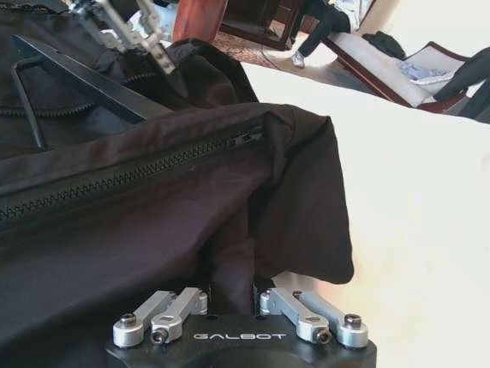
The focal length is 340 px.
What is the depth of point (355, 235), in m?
0.359
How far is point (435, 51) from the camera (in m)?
3.080
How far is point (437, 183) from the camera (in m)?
0.548
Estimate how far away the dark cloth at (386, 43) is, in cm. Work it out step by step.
True size ≈ 42.0 cm
Edge pixels: (372, 34), (405, 56)
Size in the image = sqrt((405 - 372)^2 + (56 - 34)^2) = 40 px
Depth = focal length * true size / size in the image = 340 * 42.0 / 40 = 357.0 cm
